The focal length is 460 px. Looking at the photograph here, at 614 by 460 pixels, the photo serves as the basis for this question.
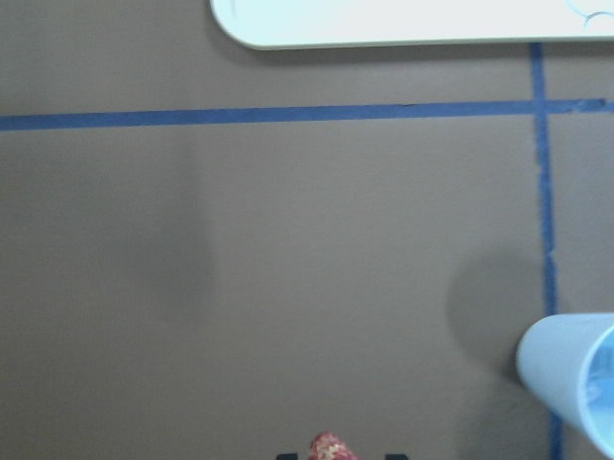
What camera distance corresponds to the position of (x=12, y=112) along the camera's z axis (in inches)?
12.20

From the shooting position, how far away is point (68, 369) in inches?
11.83

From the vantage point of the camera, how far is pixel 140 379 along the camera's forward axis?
0.992 ft

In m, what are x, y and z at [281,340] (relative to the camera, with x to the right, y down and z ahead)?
(-0.017, 0.074, 0.309)

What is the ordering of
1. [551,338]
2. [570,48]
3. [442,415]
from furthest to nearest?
[570,48] > [442,415] > [551,338]

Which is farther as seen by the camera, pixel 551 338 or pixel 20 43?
pixel 20 43

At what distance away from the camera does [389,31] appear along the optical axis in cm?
32.2

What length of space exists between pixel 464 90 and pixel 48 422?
14.16 inches

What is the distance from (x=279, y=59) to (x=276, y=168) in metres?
0.076

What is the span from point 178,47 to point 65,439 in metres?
0.271

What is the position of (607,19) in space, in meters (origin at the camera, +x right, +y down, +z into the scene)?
(0.218, -0.153, 0.332)

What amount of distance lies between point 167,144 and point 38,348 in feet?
0.520

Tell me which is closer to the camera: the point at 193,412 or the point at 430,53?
the point at 193,412

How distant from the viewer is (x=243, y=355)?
0.307 metres

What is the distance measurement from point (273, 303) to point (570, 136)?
0.794 feet

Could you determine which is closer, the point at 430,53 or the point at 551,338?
the point at 551,338

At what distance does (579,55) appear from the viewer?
333 mm

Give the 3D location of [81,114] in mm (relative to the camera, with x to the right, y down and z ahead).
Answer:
(-152, -78, 312)

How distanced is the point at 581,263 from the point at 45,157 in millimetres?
376

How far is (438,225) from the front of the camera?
1.048 ft

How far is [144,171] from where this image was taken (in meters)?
0.312

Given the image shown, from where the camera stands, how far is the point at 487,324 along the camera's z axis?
12.47 inches

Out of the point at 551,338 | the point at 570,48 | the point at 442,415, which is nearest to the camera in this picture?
the point at 551,338
